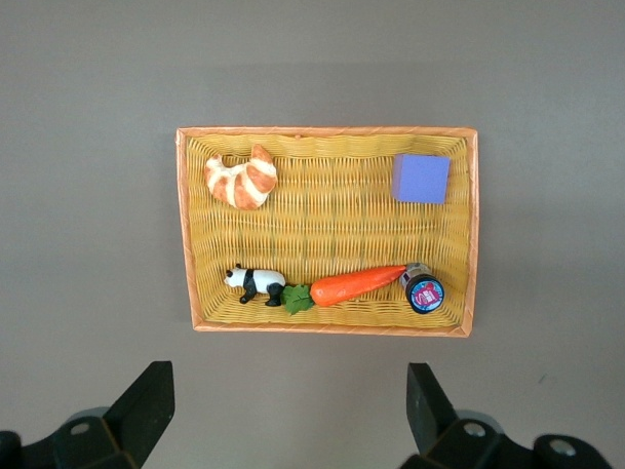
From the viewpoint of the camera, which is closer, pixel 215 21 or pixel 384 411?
pixel 215 21

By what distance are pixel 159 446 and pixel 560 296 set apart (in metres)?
0.695

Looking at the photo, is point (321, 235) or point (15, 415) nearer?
point (321, 235)

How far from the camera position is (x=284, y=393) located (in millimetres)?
644

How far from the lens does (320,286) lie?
0.578 m

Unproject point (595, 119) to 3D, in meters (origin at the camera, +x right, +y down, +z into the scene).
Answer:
(0.397, -0.161, 0.551)

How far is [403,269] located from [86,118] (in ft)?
1.698

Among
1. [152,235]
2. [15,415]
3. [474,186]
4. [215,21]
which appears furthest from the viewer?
[15,415]

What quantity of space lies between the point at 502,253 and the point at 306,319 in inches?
12.09

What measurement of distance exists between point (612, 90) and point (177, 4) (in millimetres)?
616

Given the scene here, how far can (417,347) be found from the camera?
0.619 meters

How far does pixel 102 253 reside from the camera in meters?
0.620

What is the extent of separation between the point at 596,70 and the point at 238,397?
2.359 feet

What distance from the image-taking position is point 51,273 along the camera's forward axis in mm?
629

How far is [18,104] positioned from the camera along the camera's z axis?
1.930ft

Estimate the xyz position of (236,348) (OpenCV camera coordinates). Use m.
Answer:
(-0.121, 0.182, 0.635)

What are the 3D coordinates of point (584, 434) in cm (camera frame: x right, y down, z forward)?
(43.8, 32.2, 63.0)

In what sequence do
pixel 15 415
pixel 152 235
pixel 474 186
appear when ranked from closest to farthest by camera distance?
pixel 474 186 → pixel 152 235 → pixel 15 415

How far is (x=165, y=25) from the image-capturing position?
1.837 ft

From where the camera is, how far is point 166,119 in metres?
0.581

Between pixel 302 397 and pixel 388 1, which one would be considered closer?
pixel 388 1

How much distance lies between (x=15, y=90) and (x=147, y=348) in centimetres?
43.5

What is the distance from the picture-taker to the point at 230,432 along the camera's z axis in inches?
26.01
